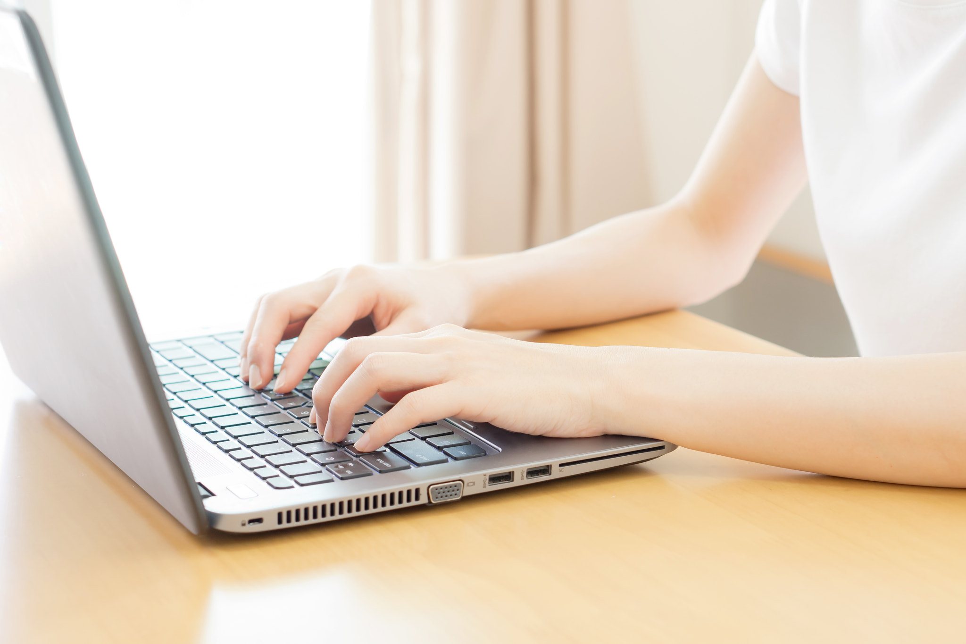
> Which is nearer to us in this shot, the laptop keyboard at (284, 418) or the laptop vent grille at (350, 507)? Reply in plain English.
Out of the laptop keyboard at (284, 418) and the laptop vent grille at (350, 507), closest to the camera is the laptop vent grille.
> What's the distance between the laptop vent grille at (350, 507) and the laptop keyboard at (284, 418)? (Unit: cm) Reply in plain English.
The real-world distance between the laptop vent grille at (350, 507) and the laptop keyboard at (284, 418) is approximately 13.5 cm.
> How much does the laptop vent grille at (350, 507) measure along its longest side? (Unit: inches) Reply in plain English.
The overall length of the laptop vent grille at (350, 507) works out to 3.2 in.
